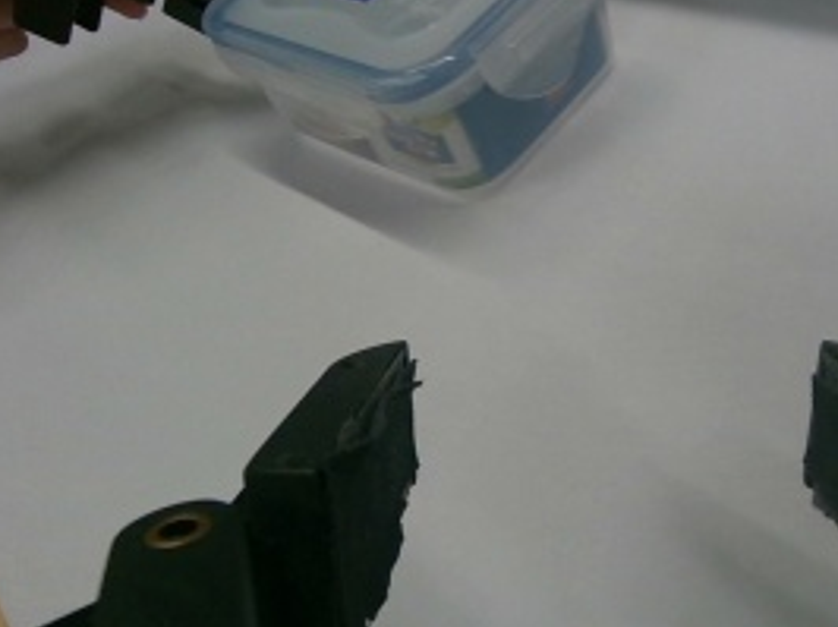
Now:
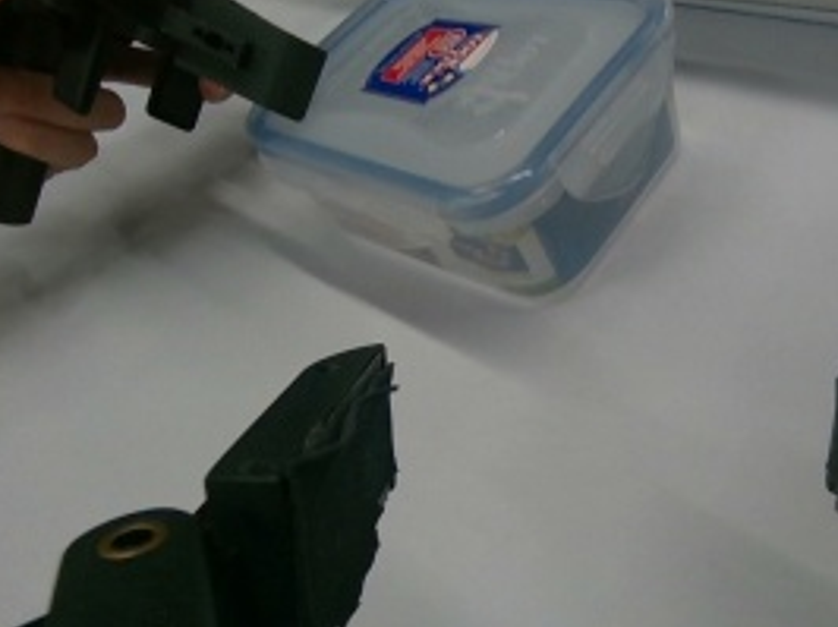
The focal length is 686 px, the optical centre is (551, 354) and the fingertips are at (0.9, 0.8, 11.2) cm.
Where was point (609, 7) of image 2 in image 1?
out of view
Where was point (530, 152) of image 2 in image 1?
[454, 41]
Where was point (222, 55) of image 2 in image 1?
out of view
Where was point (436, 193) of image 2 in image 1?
[364, 74]
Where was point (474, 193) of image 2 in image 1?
[399, 75]
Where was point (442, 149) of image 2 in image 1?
[375, 38]
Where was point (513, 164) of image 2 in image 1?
[437, 50]
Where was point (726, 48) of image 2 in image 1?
out of view
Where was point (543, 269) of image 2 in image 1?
[468, 161]
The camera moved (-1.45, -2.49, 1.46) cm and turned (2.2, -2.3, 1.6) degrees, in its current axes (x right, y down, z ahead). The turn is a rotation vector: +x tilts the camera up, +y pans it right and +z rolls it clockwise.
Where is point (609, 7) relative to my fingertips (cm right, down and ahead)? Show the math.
Same point in image 1: out of view, so can't triangulate
Depth ≈ 18.6 cm
Right of the camera = (x − centre x) × depth ÷ focal length = (609 − 551) × 18.6 ÷ 686 = 1.6 cm
Down from the camera = (y − centre y) × depth ÷ focal length = (7 − 354) × 18.6 ÷ 686 = -9.4 cm
Offset = (right, down, depth) − fingertips = (1.6, -9.4, 18.6) − (0.9, 0.8, 11.2) = (0.7, -10.2, 7.4) cm
Between the fingers? no
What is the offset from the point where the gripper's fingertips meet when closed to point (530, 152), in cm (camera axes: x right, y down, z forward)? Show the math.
Same point in image 1: (454, 41)
Lens distortion: small
Corrected for the turn = (454, 41) rotated by (-2.2, 2.3, -1.6) degrees = (475, 76)
Parallax in y = 76 − 152 = -76 px
Pixels from centre = 76 − 354 = -278 px
Depth = (focal length × move down − pixels from centre × move ahead) ÷ parallax = (686 × (-2.49) − (-278) × 1.46) ÷ (-76) = (-1708.14 − (-405.88)) ÷ (-76) = -1302.26 ÷ (-76) = 17.1 cm
Right of the camera = (x − centre x) × depth ÷ focal length = (530 − 551) × 17.1 ÷ 686 = -0.5 cm
Down from the camera = (y − centre y) × depth ÷ focal length = (152 − 354) × 17.1 ÷ 686 = -5.0 cm
Offset = (right, down, depth) − fingertips = (-0.5, -5.0, 17.1) − (0.9, 0.8, 11.2) = (-1.4, -5.8, 5.9) cm
Between the fingers? no
